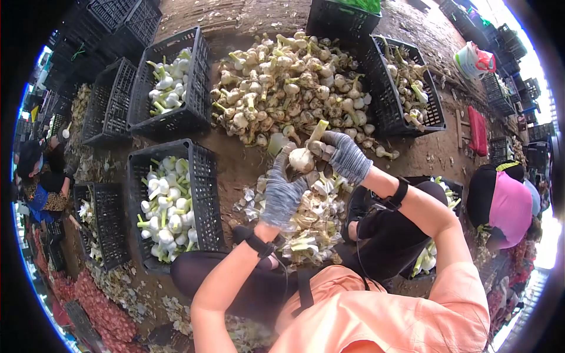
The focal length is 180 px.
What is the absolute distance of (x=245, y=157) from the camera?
0.724 m

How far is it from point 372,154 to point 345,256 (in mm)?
484

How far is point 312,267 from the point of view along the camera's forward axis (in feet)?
2.263

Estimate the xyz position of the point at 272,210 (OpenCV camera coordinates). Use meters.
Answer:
(-0.028, 0.052, 0.304)

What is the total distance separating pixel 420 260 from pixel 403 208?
469 millimetres

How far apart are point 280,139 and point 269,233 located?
1.419 feet

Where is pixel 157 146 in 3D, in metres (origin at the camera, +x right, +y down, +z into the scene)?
(-0.448, -0.111, 0.489)

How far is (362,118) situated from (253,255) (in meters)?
0.664

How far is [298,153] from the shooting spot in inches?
12.53

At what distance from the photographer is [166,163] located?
0.572m

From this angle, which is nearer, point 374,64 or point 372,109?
point 374,64

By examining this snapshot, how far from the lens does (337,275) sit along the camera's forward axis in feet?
1.337

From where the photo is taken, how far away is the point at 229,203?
722mm

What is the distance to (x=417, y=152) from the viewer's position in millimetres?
810

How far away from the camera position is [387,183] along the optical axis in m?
0.280

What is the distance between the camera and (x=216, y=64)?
0.726 m

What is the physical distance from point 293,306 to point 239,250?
0.221 metres

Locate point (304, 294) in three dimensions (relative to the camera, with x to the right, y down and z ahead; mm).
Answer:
(39, 294, 397)

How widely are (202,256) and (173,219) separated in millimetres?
266
